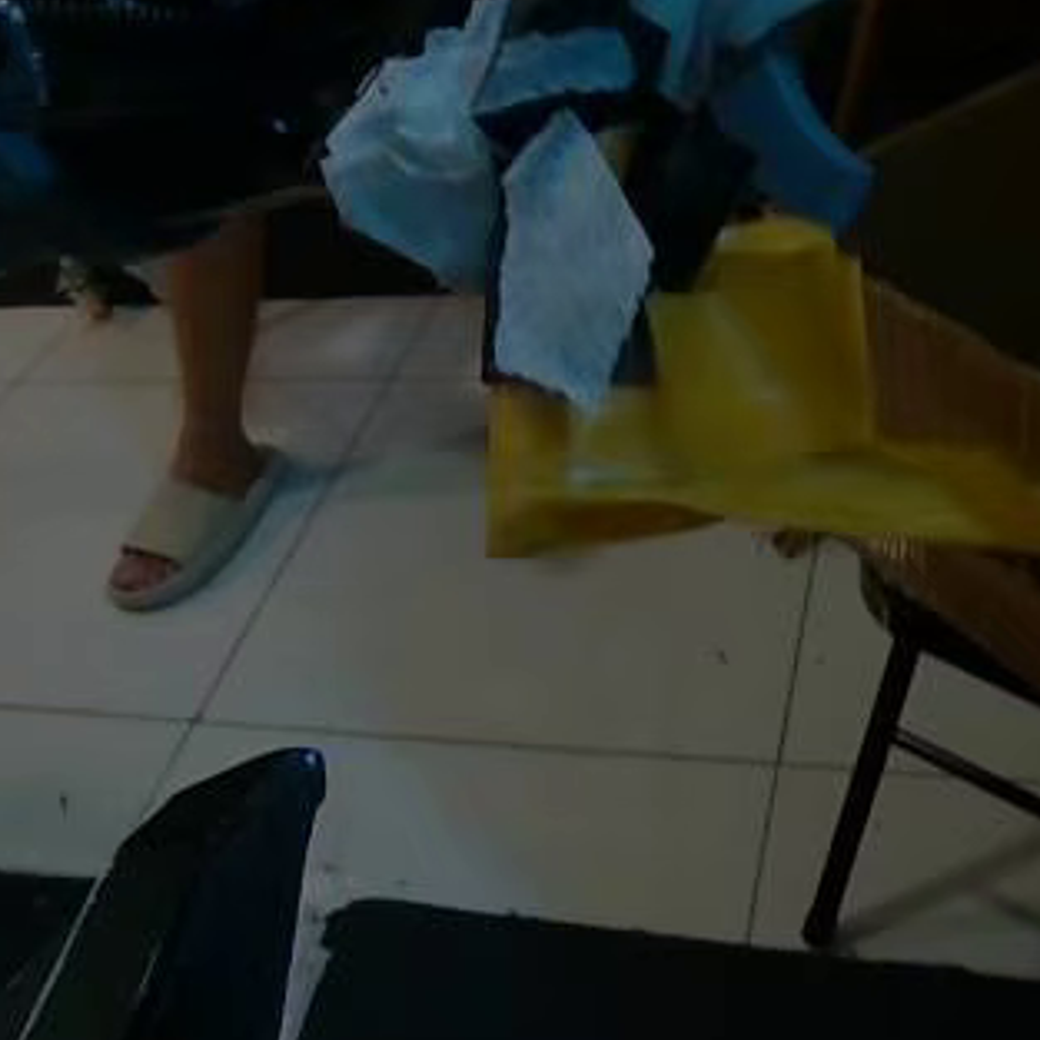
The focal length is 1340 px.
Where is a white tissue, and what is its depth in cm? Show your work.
Location: (576, 260)
Opposite edges: (567, 396), (585, 130)
Size in pixels = √((585 - 567)² + (396 - 130)²) = 267 px
Actual size ≈ 2.6 cm
Distance from the camera = focal length · actual size / size in pixels = 1340 · 2.6 / 267 = 13.0 cm
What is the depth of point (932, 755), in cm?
96.6
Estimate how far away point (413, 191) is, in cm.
13.7
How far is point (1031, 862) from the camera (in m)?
0.952
